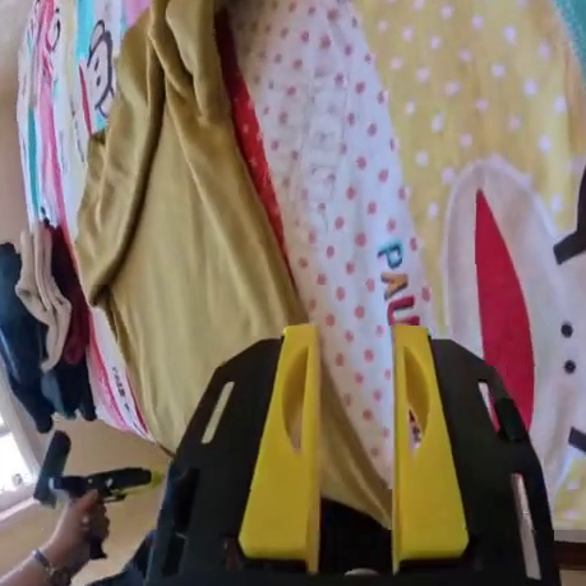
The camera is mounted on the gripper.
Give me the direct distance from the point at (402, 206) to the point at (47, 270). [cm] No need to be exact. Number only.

96

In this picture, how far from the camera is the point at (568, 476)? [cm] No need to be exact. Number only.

16

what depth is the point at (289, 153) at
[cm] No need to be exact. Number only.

30

